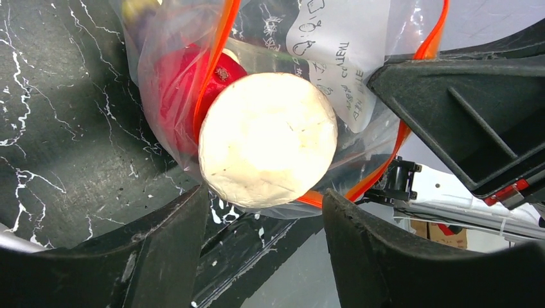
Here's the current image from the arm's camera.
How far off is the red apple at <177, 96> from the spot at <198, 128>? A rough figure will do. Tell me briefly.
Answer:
The spot at <198, 128> and the red apple at <177, 96> sit about 2 cm from each other.
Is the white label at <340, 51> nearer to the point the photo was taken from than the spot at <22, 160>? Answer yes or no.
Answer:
yes
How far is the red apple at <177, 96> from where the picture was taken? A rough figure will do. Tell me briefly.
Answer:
The z-distance from the camera to the red apple at <177, 96> is 15 cm.
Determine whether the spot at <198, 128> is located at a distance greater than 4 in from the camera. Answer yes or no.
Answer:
yes
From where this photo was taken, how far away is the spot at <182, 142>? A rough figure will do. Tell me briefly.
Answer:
The distance between the lens and the spot at <182, 142> is 16 cm.
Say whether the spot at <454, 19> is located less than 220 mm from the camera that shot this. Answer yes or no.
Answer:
no
